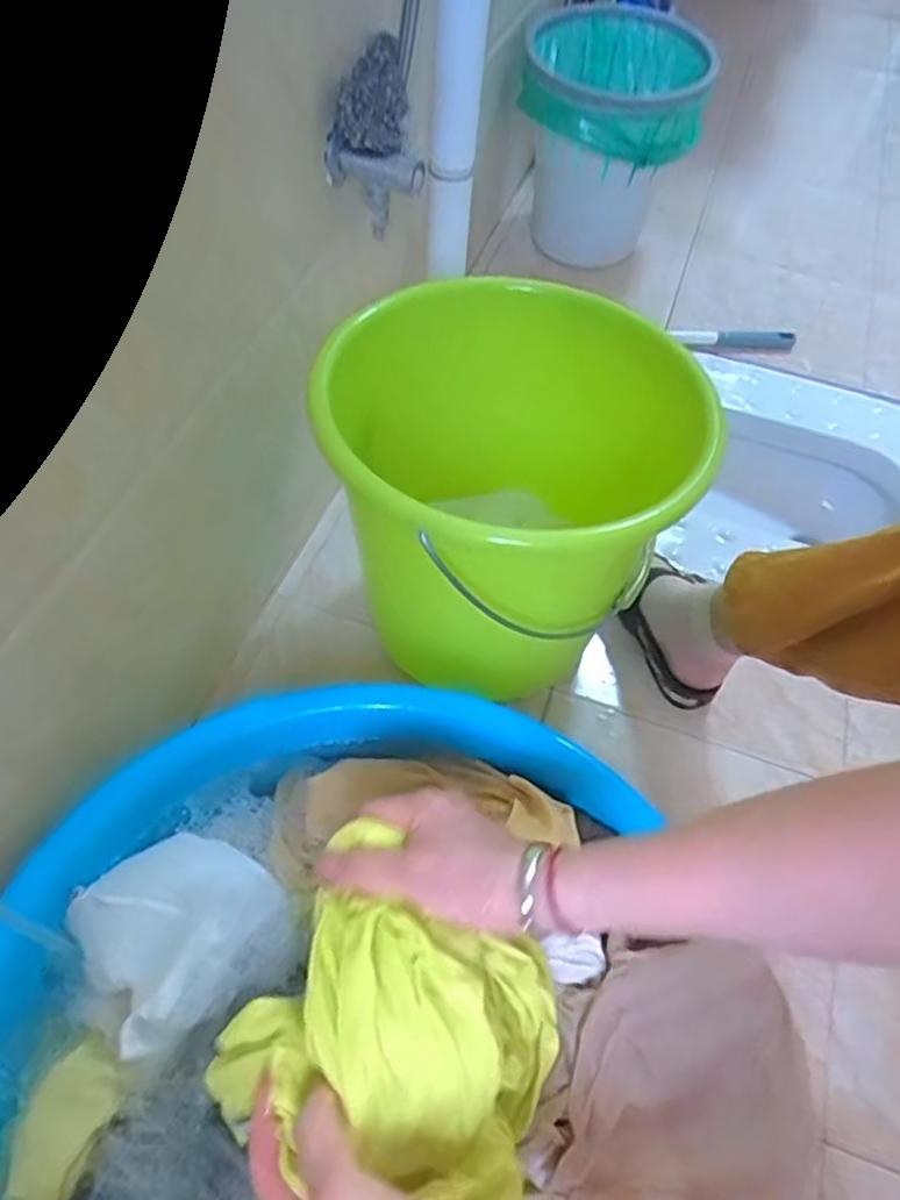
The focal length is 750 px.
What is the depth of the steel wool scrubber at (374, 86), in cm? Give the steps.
Endpoints: (382, 31), (365, 154)
Physical size ≈ 10.3 cm
Apparent size = sqrt((382 - 365)^2 + (154 - 31)^2) = 124 px
Distance from the camera = focal length * physical size / apparent size = 750 * 10.3 / 124 = 62.3 cm
